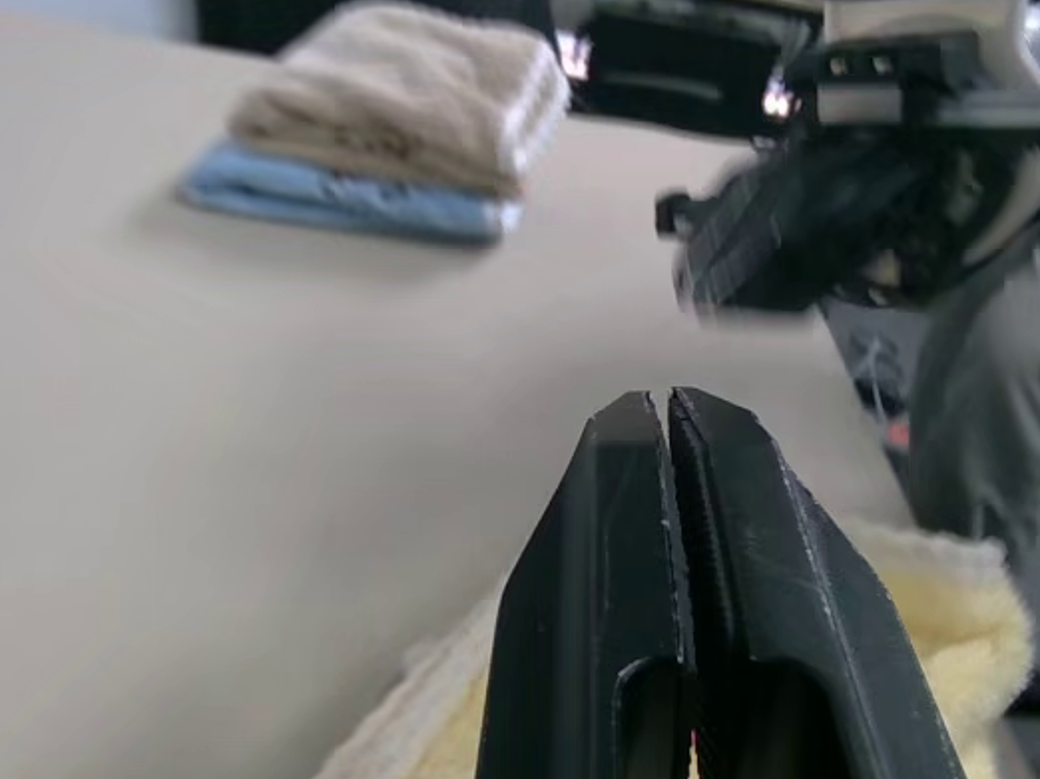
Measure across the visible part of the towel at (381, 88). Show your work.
Physical size ≈ 15.0 cm
Opposite edges: (277, 67), (556, 124)
Size in pixels = sqrt((556 - 277)^2 + (124 - 67)^2) = 285 px
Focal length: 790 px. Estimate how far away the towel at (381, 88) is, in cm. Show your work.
Distance = focal length * physical size / size in pixels = 790 * 15.0 / 285 = 41.6 cm
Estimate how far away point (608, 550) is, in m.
0.064
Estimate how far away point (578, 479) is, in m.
0.076
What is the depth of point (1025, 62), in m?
0.183
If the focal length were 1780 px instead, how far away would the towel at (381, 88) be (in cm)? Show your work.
Distance = focal length * physical size / size in pixels = 1780 * 15.0 / 285 = 93.7 cm
